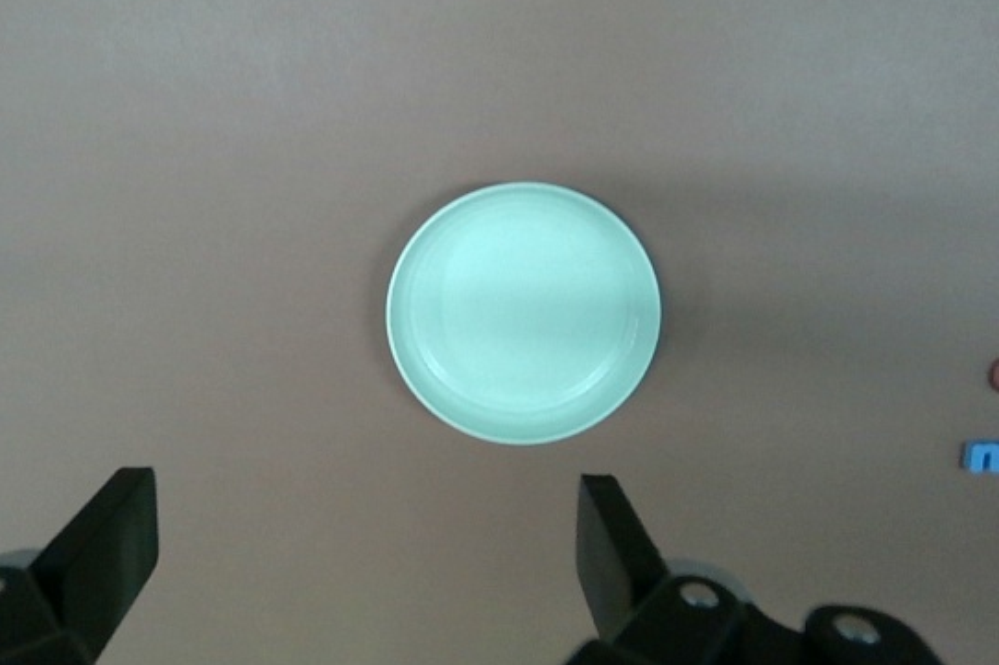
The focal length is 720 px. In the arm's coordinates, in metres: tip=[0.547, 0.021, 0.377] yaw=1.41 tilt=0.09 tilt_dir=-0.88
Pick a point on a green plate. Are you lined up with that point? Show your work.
Green plate: at (522, 317)
Where the gripper would land: (432, 242)
Offset right in the picture ≈ 0.067 m
Offset up in the picture ≈ -0.060 m
Picture right, in the arm's axes = (cos(yaw), sin(yaw)) = (cos(1.41), sin(1.41)) = (0.160, 0.987)
Picture up, in the arm's axes = (-sin(yaw), cos(yaw)) = (-0.987, 0.160)
Move = offset right · picture right + offset up · picture up = 0.067 · (0.160, 0.987) + (-0.060) · (-0.987, 0.160) = (0.070, 0.057) m
Target = tip + move = (0.547, 0.021) + (0.070, 0.057) = (0.617, 0.078) m
Length of the move = √(0.070² + 0.057²) = 0.090 m
Lined up (within 0.02 m)? 0.090 ≥ 0.02, so no
